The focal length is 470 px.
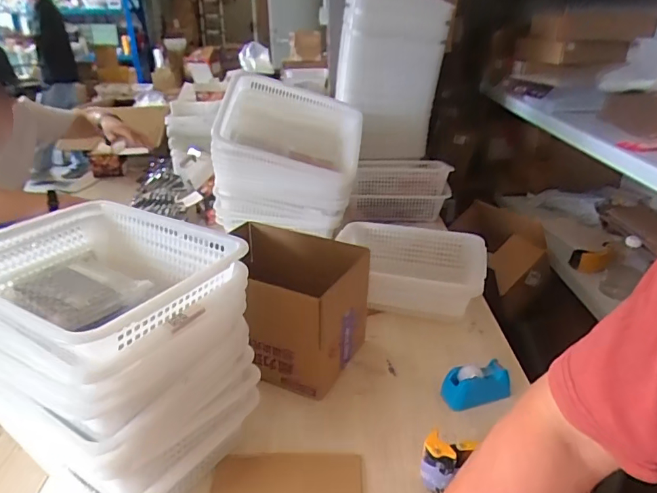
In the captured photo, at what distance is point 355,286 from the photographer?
2.700 ft

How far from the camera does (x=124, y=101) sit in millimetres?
2649

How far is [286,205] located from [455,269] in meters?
0.470

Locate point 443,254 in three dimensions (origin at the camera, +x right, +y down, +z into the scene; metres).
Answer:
(0.299, 0.020, 1.226)

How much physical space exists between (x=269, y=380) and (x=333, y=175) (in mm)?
500

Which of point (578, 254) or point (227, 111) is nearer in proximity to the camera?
point (227, 111)

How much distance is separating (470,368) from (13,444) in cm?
71.3

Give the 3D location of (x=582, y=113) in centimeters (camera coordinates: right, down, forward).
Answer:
(90.3, -47.2, 168.1)

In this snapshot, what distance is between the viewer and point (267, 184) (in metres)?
1.199

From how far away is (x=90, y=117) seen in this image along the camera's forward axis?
172.5 cm

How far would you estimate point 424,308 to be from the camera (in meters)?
1.078

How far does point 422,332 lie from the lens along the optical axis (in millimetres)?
1061

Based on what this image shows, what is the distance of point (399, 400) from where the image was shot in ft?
2.869

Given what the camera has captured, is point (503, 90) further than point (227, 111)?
Yes

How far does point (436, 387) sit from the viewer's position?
89.6 cm

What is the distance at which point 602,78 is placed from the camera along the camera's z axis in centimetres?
175.3

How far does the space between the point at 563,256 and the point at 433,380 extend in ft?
3.181

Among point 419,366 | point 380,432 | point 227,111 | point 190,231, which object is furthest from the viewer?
point 227,111

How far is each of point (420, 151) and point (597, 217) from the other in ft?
2.519

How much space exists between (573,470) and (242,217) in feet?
3.541

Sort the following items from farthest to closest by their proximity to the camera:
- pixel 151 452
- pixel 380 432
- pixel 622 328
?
pixel 380 432 → pixel 151 452 → pixel 622 328

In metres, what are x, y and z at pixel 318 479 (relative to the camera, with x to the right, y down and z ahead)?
(-0.016, 0.345, 0.702)
